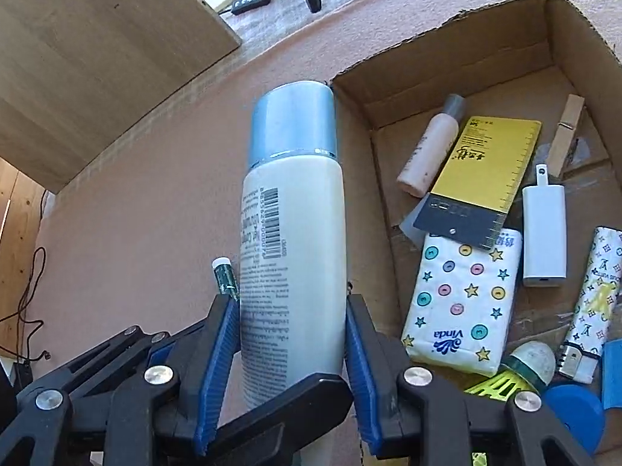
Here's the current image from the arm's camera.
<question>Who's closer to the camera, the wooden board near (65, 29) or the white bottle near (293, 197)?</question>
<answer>The white bottle.</answer>
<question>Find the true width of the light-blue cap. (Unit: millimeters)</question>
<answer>29 millimeters.</answer>
